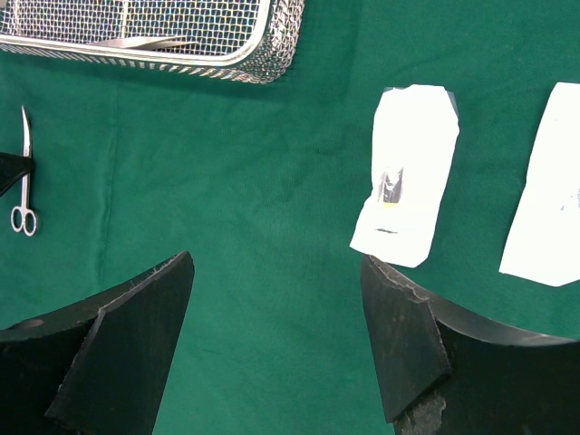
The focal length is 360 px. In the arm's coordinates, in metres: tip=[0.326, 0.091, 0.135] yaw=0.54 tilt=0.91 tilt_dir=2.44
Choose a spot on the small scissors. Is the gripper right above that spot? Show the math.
Small scissors: at (23, 217)
Going straight down, the gripper lands at: (343, 239)
Error right in the picture ≈ -0.361 m
Error up in the picture ≈ 0.010 m
Picture right, in the arm's axes = (cos(yaw), sin(yaw)) = (cos(0.54), sin(0.54)) = (0.858, 0.514)
Picture up, in the arm's axes = (-sin(yaw), cos(yaw)) = (-0.514, 0.858)
Move = error right × picture right + error up × picture up = -0.361 × (0.858, 0.514) + 0.010 × (-0.514, 0.858) = (-0.315, -0.177) m
Target = tip + move = (0.326, 0.091) + (-0.315, -0.177) = (0.011, -0.086) m
Length of the move = √((-0.315)² + (-0.177)²) = 0.361 m
Lined up (within 0.02 m)? 0.361 ≥ 0.02, so no
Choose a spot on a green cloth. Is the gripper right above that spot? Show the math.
Green cloth: at (246, 177)
Going straight down, the gripper lands at: (343, 239)
Error right in the picture ≈ -0.079 m
Error up in the picture ≈ 0.047 m
Picture right, in the arm's axes = (cos(yaw), sin(yaw)) = (cos(0.54), sin(0.54)) = (0.858, 0.514)
Picture up, in the arm's axes = (-sin(yaw), cos(yaw)) = (-0.514, 0.858)
Move = error right × picture right + error up × picture up = -0.079 × (0.858, 0.514) + 0.047 × (-0.514, 0.858) = (-0.092, 0.000) m
Target = tip + move = (0.326, 0.091) + (-0.092, 0.000) = (0.234, 0.091) m
Length of the move = √((-0.092)² + 0.000²) = 0.092 m
Lined up (within 0.02 m)? 0.092 ≥ 0.02, so no
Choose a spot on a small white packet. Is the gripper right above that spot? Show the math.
Small white packet: at (415, 130)
Going straight down, the gripper lands at: (343, 239)
Error right in the picture ≈ 0.049 m
Error up in the picture ≈ 0.072 m
Picture right, in the arm's axes = (cos(yaw), sin(yaw)) = (cos(0.54), sin(0.54)) = (0.858, 0.514)
Picture up, in the arm's axes = (-sin(yaw), cos(yaw)) = (-0.514, 0.858)
Move = error right × picture right + error up × picture up = 0.049 × (0.858, 0.514) + 0.072 × (-0.514, 0.858) = (0.005, 0.087) m
Target = tip + move = (0.326, 0.091) + (0.005, 0.087) = (0.331, 0.178) m
Length of the move = √(0.005² + 0.087²) = 0.087 m
Lined up (within 0.02 m)? 0.087 ≥ 0.02, so no
